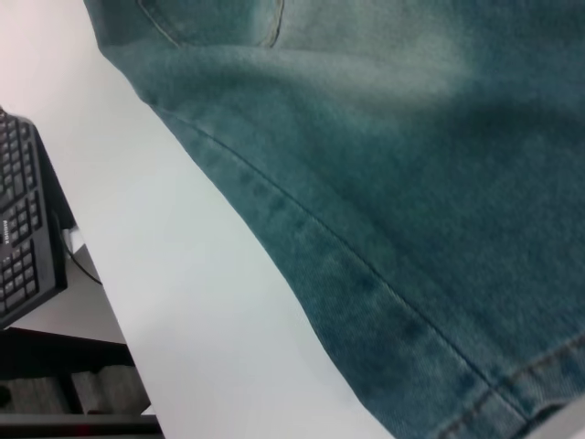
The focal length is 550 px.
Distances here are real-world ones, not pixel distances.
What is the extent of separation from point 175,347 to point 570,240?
0.20m

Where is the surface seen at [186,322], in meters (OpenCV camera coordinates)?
(-0.060, 0.055, 0.300)

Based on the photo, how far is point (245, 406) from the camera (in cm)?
26.7

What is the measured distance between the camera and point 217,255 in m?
0.30

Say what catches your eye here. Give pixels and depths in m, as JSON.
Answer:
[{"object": "black keyboard", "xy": [23, 230], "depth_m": 0.795}]

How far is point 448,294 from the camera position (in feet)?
0.76

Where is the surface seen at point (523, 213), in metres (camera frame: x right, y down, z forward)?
(0.091, -0.003, 0.226)

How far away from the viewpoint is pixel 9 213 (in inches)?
32.30

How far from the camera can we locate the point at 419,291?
23.5 centimetres

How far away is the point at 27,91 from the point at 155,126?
0.527 ft

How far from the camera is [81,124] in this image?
400 mm

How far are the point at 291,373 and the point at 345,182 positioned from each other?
0.312 feet

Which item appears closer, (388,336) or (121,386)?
(388,336)

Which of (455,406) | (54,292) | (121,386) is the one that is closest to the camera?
(455,406)

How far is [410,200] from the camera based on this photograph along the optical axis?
25.4 centimetres

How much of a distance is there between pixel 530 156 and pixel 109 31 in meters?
0.31

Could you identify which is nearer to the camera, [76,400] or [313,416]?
[313,416]

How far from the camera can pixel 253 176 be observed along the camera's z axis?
0.30 m
